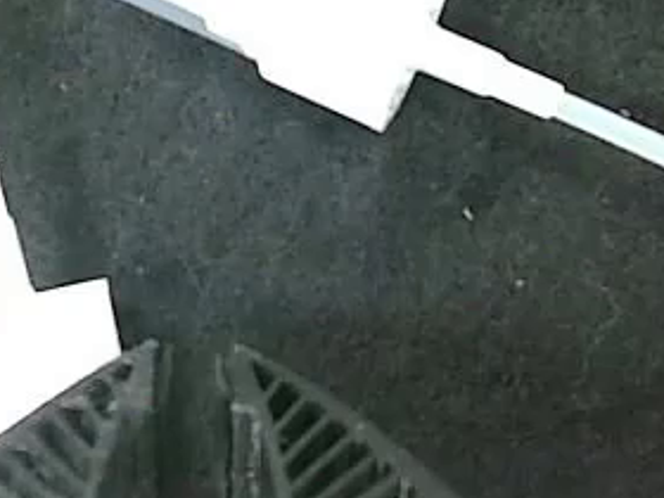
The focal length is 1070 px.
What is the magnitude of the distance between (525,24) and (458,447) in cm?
5.3

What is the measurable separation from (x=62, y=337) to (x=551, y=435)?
0.199 feet

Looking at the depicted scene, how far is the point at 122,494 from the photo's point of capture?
11.1cm

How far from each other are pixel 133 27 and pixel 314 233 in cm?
3.5

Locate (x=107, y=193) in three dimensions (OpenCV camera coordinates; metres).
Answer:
(-0.029, -0.007, 0.136)

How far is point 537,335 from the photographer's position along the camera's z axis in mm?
135

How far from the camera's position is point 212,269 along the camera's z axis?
136 mm

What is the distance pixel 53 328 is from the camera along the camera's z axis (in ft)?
0.42

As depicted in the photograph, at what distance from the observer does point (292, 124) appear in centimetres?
13.6

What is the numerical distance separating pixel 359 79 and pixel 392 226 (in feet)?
0.06

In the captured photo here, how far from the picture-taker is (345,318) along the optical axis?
0.14 metres

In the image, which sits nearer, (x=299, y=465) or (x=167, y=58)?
(x=299, y=465)

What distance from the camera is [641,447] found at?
13.5cm

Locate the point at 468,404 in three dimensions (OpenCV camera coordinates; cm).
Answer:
(1.7, 1.9, 13.5)

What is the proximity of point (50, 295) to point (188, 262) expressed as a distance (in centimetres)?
1.8

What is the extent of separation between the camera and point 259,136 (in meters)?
0.14

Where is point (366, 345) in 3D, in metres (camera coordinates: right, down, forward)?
(0.004, 0.012, 0.135)

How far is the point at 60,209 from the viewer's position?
0.14m
